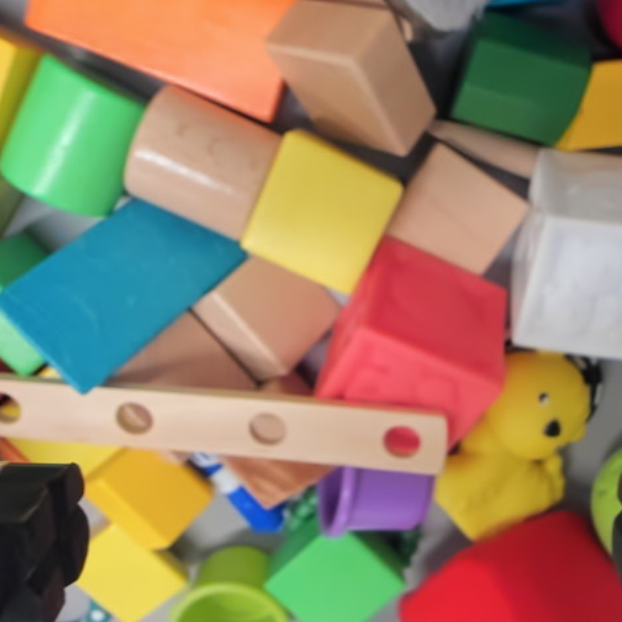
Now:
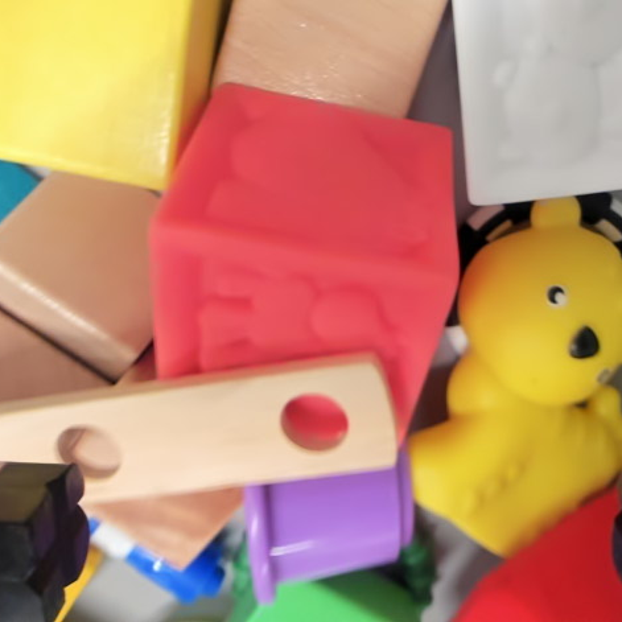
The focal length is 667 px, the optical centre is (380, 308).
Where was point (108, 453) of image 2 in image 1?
[276, 431]
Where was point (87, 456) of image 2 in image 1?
[260, 430]
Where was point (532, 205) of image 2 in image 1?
hidden
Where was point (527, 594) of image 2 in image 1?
[485, 565]
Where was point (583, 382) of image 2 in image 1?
[545, 448]
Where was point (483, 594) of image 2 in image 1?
[458, 561]
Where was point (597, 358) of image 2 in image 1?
[557, 437]
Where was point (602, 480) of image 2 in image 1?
[540, 508]
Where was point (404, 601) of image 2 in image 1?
[398, 560]
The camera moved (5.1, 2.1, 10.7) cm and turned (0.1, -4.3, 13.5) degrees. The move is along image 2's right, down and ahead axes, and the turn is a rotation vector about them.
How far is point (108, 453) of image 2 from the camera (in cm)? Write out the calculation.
In image 1: (276, 431)
Lens distortion: small
With the camera's turn undone = (276, 431) rotated by (-0.1, 4.3, -13.5) degrees = (358, 446)
Disparity in x = 358 − 108 = 250 px
Pixels from centre = 358 − 380 = -22 px
Depth = (focal length × move right − pixels from centre × move ahead) ÷ disparity = (667 × 5.1 − (-22) × 10.7) ÷ 250 = (3401.7 − (-235.4)) ÷ 250 = 3637.1 ÷ 250 = 14.5 cm
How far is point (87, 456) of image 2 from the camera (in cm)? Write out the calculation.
In image 1: (260, 430)
Lens distortion: small
With the camera's turn undone = (260, 430) rotated by (-0.1, 4.3, -13.5) degrees = (342, 449)
Disparity in x = 342 − 87 = 255 px
Pixels from centre = 342 − 380 = -38 px
Depth = (focal length × move right − pixels from centre × move ahead) ÷ disparity = (667 × 5.1 − (-38) × 10.7) ÷ 255 = (3401.7 − (-406.6)) ÷ 255 = 3808.3 ÷ 255 = 14.9 cm
